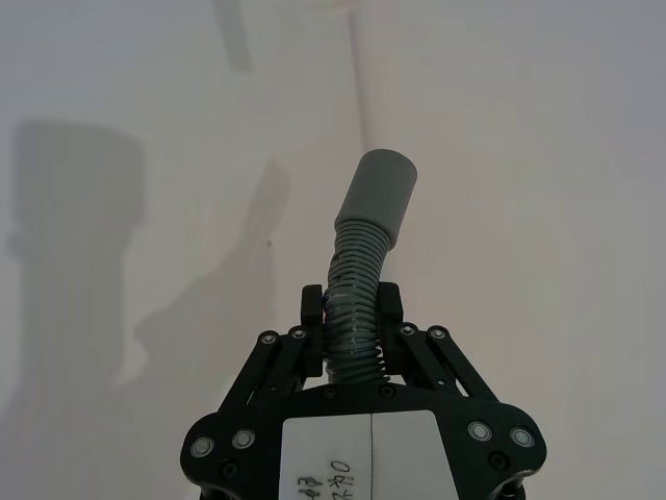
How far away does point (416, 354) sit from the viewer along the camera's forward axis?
144 millimetres

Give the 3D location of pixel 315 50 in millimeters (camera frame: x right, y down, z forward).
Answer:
(-16, -164, 336)

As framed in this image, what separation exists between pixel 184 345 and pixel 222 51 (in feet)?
0.60

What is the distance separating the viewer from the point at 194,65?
24.4cm

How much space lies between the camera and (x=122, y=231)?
0.654 ft

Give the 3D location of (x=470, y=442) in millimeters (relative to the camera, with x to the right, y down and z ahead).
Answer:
(36, 51, 107)

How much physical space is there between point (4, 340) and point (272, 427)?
12.4 cm

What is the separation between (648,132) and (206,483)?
0.40 meters

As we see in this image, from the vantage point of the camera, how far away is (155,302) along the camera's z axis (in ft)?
0.68

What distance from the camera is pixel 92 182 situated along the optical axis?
7.57 inches

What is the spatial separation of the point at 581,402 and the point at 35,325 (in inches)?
14.78

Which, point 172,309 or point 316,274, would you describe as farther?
point 316,274

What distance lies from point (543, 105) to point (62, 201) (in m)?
0.37

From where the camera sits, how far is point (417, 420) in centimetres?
11.2

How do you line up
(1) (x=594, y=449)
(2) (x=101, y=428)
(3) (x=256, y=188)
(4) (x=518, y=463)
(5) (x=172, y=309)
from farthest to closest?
(1) (x=594, y=449), (3) (x=256, y=188), (5) (x=172, y=309), (2) (x=101, y=428), (4) (x=518, y=463)

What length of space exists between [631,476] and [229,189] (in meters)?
0.38

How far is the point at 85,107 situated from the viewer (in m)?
0.20

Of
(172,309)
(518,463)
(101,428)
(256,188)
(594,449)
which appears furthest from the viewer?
(594,449)

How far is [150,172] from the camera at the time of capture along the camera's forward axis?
0.21 m

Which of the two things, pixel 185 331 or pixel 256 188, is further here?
pixel 256 188

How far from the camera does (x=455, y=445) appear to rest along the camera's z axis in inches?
4.20

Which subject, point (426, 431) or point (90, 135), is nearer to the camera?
point (426, 431)

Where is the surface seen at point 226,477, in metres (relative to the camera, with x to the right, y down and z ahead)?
(-0.027, 0.056, 0.100)
